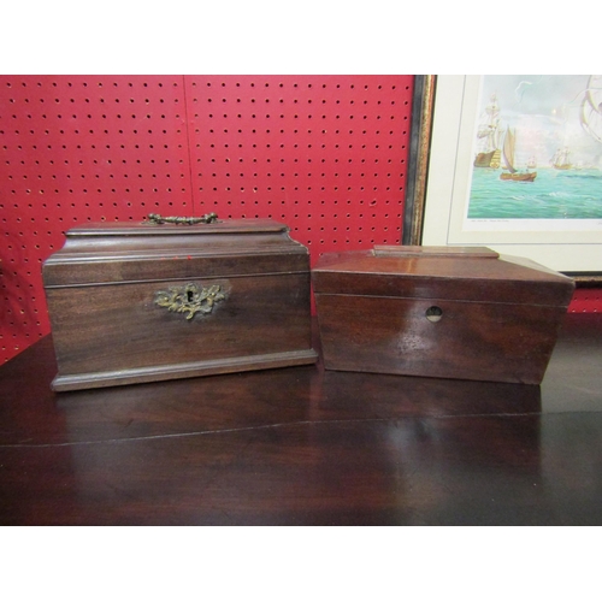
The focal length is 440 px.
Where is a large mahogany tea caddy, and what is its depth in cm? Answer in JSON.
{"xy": [176, 300], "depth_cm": 42.9}
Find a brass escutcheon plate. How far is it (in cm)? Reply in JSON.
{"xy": [189, 299], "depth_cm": 43.4}
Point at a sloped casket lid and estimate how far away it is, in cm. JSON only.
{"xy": [173, 251], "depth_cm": 42.8}
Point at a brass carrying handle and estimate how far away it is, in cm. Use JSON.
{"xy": [182, 220], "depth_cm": 46.4}
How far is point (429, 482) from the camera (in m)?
0.315
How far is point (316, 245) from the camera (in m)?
0.600
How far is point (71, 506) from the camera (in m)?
0.296
